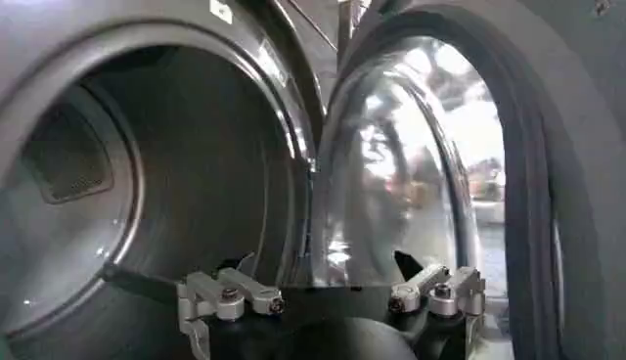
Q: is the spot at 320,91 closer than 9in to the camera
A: No
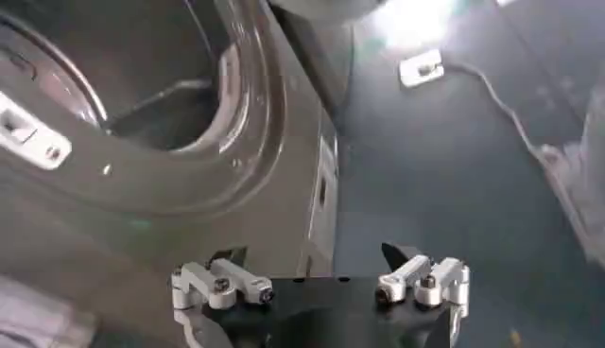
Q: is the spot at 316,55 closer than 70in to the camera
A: Yes
